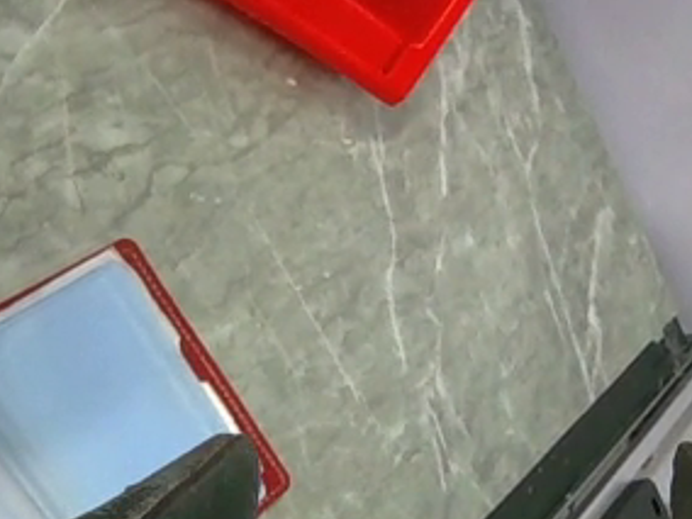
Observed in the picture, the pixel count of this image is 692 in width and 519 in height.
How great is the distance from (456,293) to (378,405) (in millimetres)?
86

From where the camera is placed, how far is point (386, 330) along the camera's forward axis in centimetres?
41.6

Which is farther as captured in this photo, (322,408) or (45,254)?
(322,408)

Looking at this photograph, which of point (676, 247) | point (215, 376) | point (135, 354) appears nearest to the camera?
point (135, 354)

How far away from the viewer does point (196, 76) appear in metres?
0.39

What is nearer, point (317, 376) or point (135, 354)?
point (135, 354)

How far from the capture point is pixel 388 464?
391mm

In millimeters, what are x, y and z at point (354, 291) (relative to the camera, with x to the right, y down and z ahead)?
(4, 14, 411)

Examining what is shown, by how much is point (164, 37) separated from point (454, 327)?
0.587ft

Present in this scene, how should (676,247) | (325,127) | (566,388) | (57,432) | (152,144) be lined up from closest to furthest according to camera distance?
(57,432) < (152,144) < (325,127) < (566,388) < (676,247)

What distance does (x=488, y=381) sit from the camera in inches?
17.87

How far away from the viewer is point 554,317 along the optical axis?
1.677ft

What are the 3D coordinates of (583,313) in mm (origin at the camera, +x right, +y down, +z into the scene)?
(136, 31, 536)

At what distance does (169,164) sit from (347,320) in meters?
0.10

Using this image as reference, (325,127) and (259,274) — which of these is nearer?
(259,274)

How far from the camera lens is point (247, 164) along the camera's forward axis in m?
0.39

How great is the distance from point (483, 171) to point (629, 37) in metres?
0.20

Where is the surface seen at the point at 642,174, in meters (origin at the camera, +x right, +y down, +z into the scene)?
(0.202, -0.058, 0.639)

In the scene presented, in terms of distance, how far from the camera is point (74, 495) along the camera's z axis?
28.9cm

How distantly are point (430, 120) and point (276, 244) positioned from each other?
139 millimetres

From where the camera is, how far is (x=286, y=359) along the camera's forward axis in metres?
0.37

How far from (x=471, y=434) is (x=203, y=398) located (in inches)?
5.98

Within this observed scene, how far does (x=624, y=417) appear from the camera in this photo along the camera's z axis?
536mm
